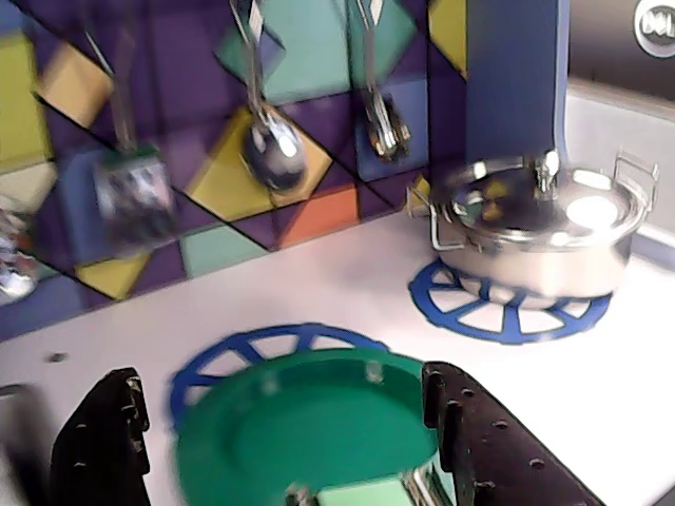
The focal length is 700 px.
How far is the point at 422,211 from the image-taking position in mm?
515

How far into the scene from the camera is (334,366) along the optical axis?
319 millimetres

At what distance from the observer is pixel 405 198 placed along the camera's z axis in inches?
20.41

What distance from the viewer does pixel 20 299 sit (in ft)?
1.222
